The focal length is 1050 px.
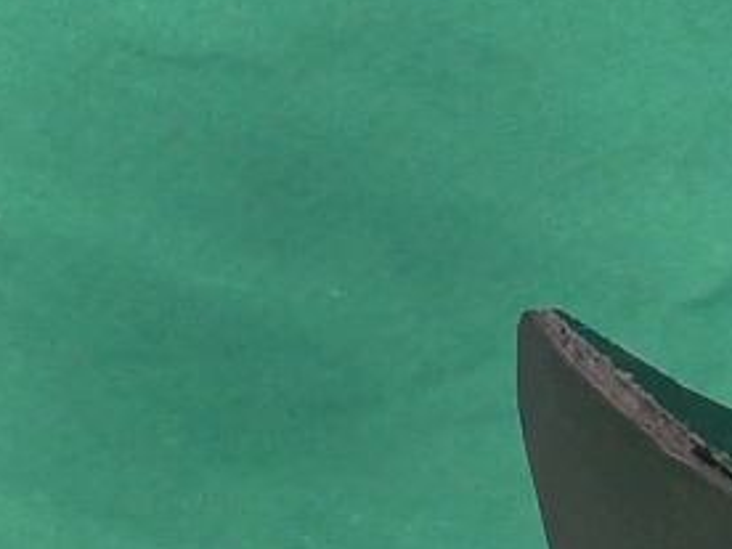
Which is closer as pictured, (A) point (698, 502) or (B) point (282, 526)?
(A) point (698, 502)

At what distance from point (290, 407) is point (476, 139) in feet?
0.292

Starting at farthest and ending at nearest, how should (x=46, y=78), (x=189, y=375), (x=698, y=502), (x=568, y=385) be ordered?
(x=189, y=375)
(x=46, y=78)
(x=568, y=385)
(x=698, y=502)

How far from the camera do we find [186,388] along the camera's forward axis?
0.286m

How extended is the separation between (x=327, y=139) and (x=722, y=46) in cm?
10.9

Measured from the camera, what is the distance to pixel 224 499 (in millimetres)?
295

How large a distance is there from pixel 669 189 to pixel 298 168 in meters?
0.102

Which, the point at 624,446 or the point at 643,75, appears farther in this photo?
the point at 643,75

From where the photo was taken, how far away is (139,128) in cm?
27.0

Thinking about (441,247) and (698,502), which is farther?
(441,247)

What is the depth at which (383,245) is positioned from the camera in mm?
284

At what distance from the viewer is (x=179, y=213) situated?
0.905 feet

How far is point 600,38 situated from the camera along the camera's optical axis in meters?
0.280

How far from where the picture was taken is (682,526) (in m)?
0.094

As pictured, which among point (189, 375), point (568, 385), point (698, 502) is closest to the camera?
point (698, 502)

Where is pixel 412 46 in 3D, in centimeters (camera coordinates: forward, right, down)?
(27.4, 1.2, -6.0)

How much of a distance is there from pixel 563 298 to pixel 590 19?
2.98 inches

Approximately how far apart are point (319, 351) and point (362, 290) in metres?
0.021

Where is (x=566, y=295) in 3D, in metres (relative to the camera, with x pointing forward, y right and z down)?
(0.293, 0.055, 0.005)

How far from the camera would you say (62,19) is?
26.2 cm

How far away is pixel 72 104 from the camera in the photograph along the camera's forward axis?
26.6 centimetres

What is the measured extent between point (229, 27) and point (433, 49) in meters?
0.054

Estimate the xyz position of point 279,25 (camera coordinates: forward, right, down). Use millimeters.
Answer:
(269, -23, -65)
